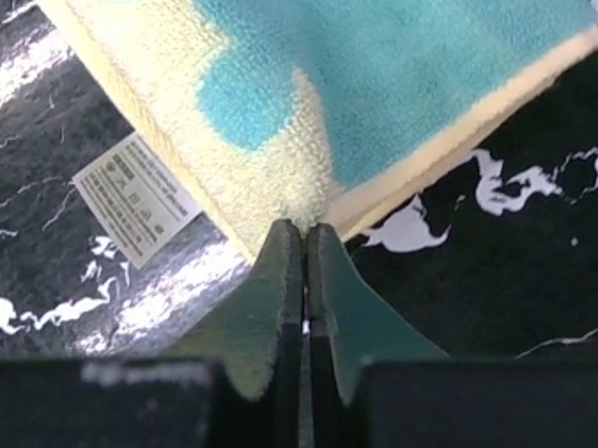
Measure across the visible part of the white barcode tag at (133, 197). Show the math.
True size ≈ 3.2 cm
Endpoints: (100, 158), (169, 239)
Size in pixels = √((169 - 100)² + (239 - 158)²) = 106 px
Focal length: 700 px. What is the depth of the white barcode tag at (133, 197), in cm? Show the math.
Distance = focal length · true size / size in pixels = 700 · 3.2 / 106 = 21.1 cm
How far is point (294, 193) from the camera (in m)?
0.151
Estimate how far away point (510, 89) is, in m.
0.171
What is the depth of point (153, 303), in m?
0.212
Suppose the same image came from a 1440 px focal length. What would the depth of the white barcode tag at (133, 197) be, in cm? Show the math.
Distance = focal length · true size / size in pixels = 1440 · 3.2 / 106 = 43.5 cm
